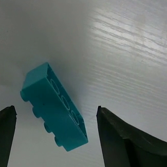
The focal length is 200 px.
How far away from the fingertips is the glossy cyan rectangular brick seen at (54, 107)? (in cm) No need to be exact.
1
